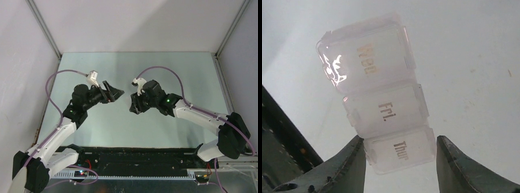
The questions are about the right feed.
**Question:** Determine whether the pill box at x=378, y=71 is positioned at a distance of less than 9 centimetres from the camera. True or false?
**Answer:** false

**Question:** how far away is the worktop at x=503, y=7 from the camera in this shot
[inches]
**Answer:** I'd say 10.2 inches.

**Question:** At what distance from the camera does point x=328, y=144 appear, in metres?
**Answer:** Estimated at 0.336 metres.

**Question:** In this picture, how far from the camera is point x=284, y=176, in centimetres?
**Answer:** Roughly 35.6 centimetres.

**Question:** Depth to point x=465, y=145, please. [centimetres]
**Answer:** The depth is 26.9 centimetres.

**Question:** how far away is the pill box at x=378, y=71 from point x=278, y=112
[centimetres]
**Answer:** Looks like 30.0 centimetres.

